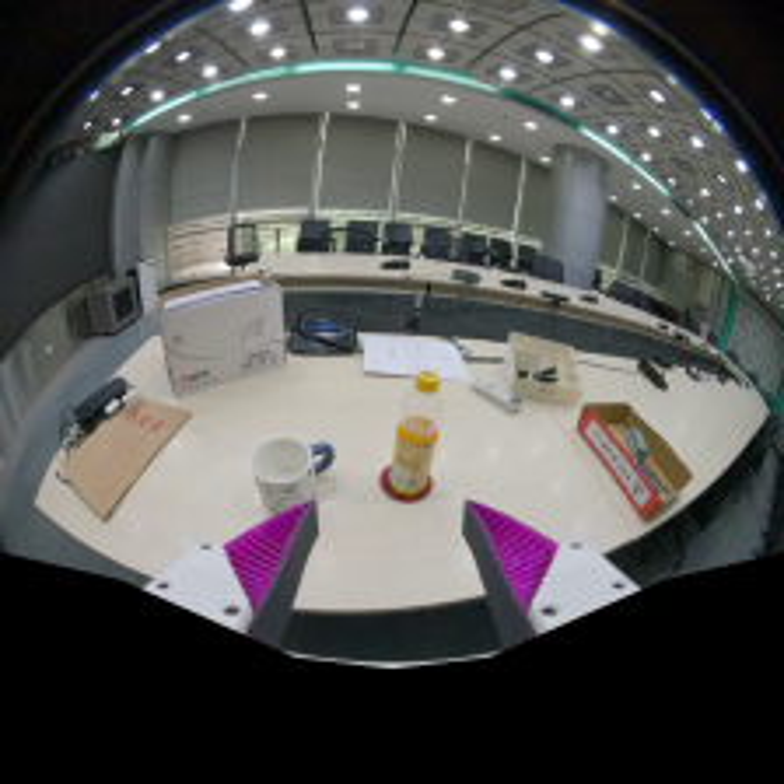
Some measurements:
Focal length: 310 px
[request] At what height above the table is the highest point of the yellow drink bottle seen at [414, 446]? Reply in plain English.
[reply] It reaches 21.3 centimetres.
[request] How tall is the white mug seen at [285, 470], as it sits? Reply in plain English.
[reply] I'd say 8.3 centimetres.
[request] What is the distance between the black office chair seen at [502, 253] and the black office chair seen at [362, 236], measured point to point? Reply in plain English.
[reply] Just about 292.5 centimetres.
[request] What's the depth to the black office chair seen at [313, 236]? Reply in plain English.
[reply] Estimated at 422.9 centimetres.
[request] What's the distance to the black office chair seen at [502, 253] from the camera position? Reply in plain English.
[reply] 548.8 centimetres or so.
